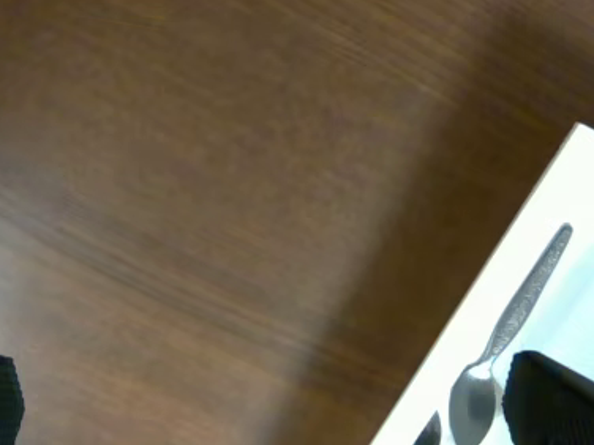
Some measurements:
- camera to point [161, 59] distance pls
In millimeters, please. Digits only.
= 250
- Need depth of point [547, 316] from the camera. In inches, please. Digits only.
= 11.3
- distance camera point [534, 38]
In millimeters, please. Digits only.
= 246
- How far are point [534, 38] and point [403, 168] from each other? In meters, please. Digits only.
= 0.086
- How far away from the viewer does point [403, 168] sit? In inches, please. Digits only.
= 10.5
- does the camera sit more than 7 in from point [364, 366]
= Yep.
